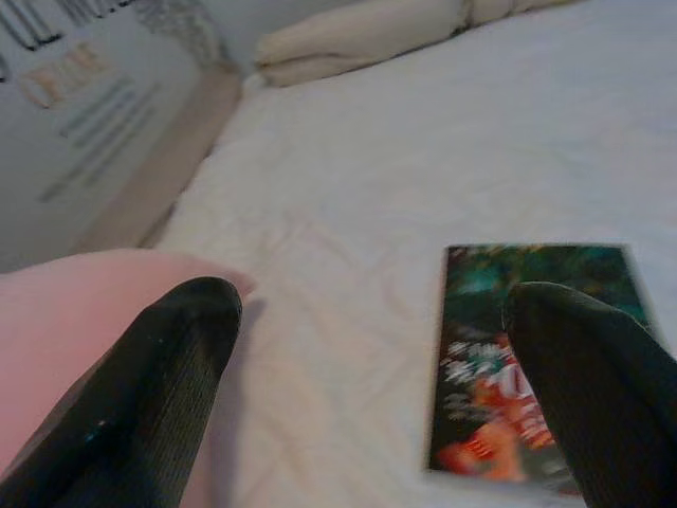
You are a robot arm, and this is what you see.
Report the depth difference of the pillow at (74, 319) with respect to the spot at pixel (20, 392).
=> My estimate is 43 mm.
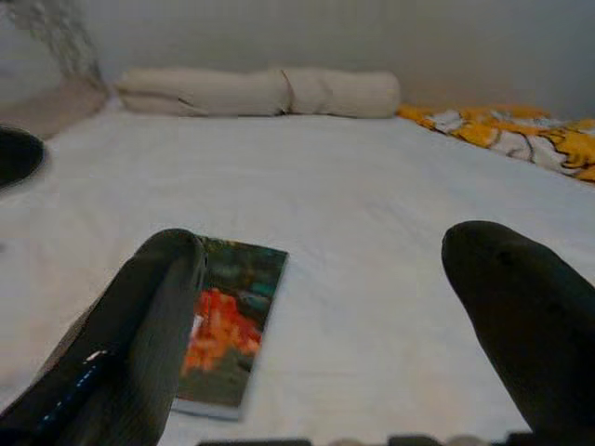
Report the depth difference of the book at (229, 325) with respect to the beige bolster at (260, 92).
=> My estimate is -728 mm.
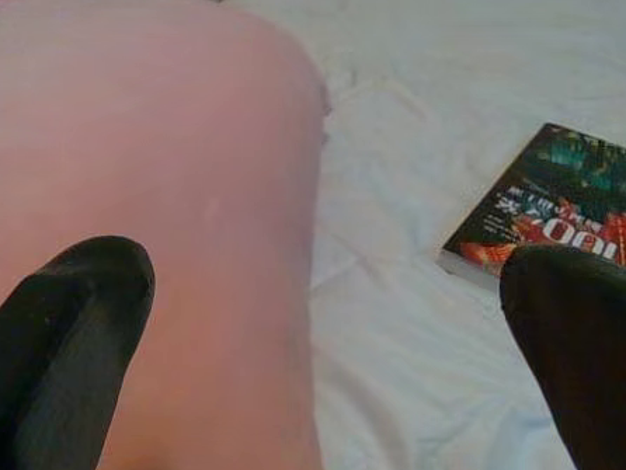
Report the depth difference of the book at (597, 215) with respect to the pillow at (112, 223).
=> My estimate is 214 mm.
